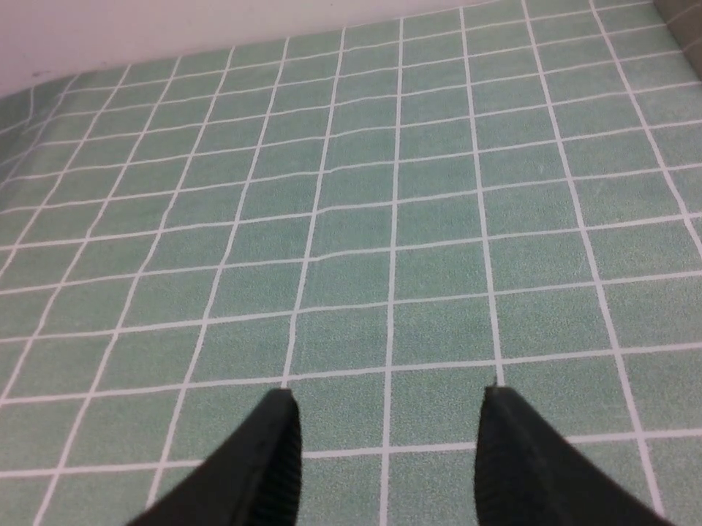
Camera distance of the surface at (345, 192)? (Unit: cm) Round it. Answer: 39
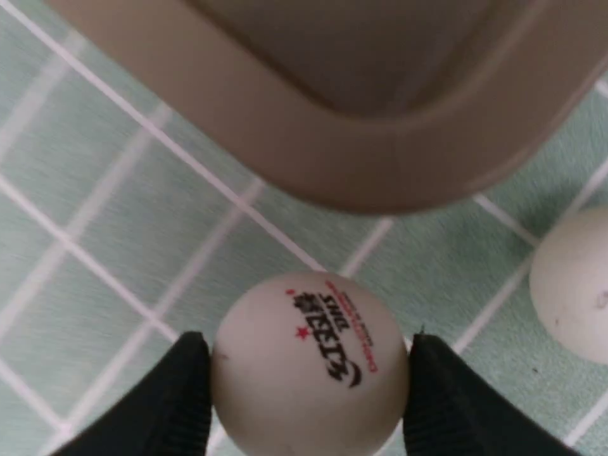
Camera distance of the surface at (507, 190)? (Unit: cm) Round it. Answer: 17
